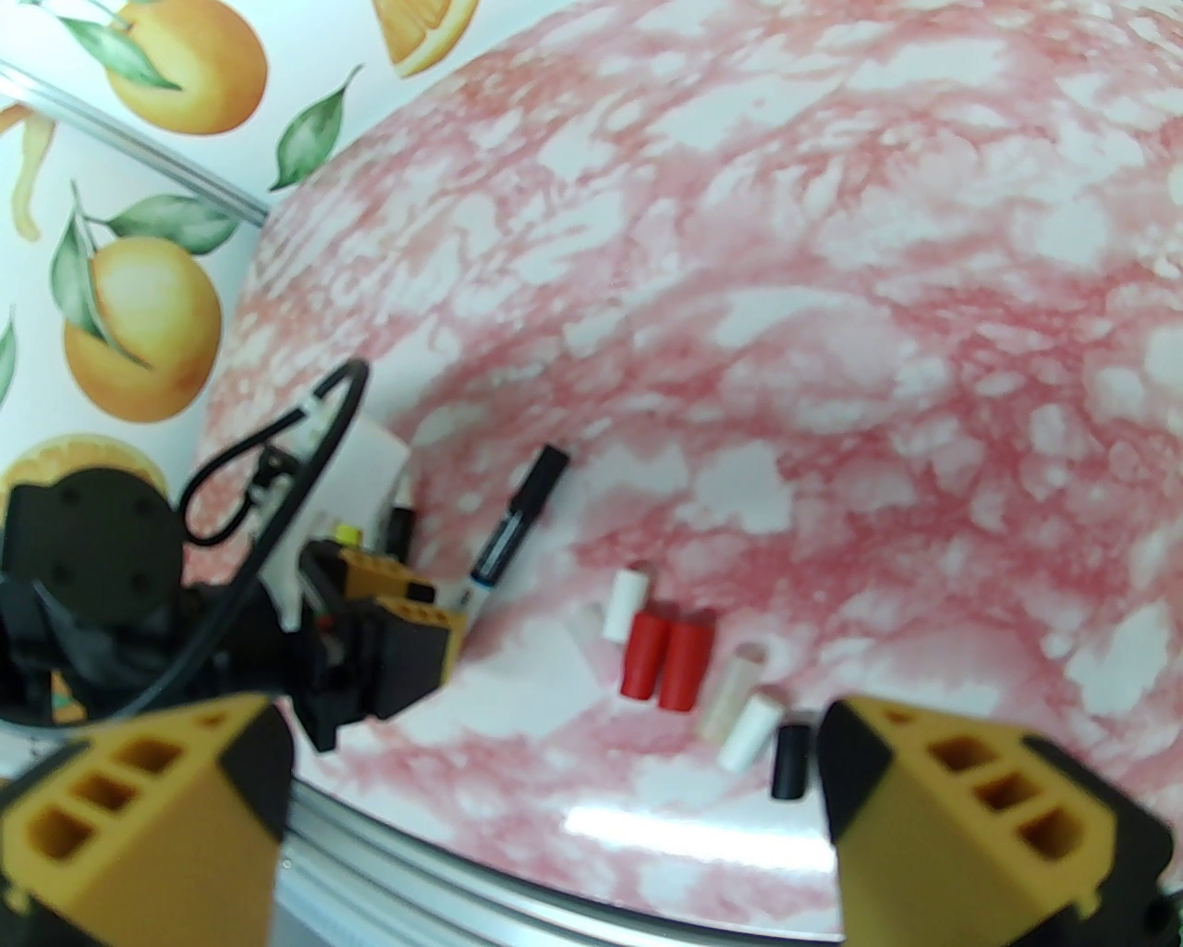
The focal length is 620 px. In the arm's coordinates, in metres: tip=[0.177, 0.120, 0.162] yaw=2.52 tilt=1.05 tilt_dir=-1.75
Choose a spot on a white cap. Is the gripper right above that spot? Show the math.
White cap: pixel (750, 732)
Spot straight below the gripper: (810, 708)
Offset right in the picture ~ -0.022 m
Offset up in the picture ~ -0.007 m
Picture right, in the arm's axes = (cos(yaw), sin(yaw)) = (cos(2.52), sin(2.52)) = (-0.813, 0.582)
Picture up, in the arm's axes = (-sin(yaw), cos(yaw)) = (-0.582, -0.813)
Move = offset right * picture right + offset up * picture up = -0.022 * (-0.813, 0.582) + (-0.007) * (-0.582, -0.813) = (0.022, -0.007) m
Target = tip + move = (0.177, 0.120) + (0.022, -0.007) = (0.199, 0.113) m
Length of the move = sqrt(0.022**2 + (-0.007)**2) = 0.023 m
Lined up (within 0.02 m)? 0.023 >= 0.02, so no
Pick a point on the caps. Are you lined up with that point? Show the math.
Caps: pixel (686, 666)
Spot straight below the gripper: (810, 708)
Offset right in the picture ~ -0.049 m
Offset up in the picture ~ 0.023 m
Picture right, in the arm's axes = (cos(yaw), sin(yaw)) = (cos(2.52), sin(2.52)) = (-0.813, 0.582)
Picture up, in the arm's axes = (-sin(yaw), cos(yaw)) = (-0.582, -0.813)
Move = offset right * picture right + offset up * picture up = -0.049 * (-0.813, 0.582) + 0.023 * (-0.582, -0.813) = (0.026, -0.047) m
Target = tip + move = (0.177, 0.120) + (0.026, -0.047) = (0.203, 0.073) m
Length of the move = sqrt(0.026**2 + (-0.047)**2) = 0.054 m
Lined up (within 0.02 m)? 0.054 >= 0.02, so no
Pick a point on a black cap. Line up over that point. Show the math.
Black cap: pixel (792, 760)
Spot straight below the gripper: (810, 708)
Offset right in the picture ~ -0.005 m
Offset up in the picture ~ -0.019 m
Picture right, in the arm's axes = (cos(yaw), sin(yaw)) = (cos(2.52), sin(2.52)) = (-0.813, 0.582)
Picture up, in the arm's axes = (-sin(yaw), cos(yaw)) = (-0.582, -0.813)
Move = offset right * picture right + offset up * picture up = -0.005 * (-0.813, 0.582) + (-0.019) * (-0.582, -0.813) = (0.015, 0.013) m
Target = tip + move = (0.177, 0.120) + (0.015, 0.013) = (0.192, 0.133) m
Length of the move = sqrt(0.015**2 + 0.013**2) = 0.01985 m
Lined up already (within 0.02 m)? 0.01985 < 0.02, so yes
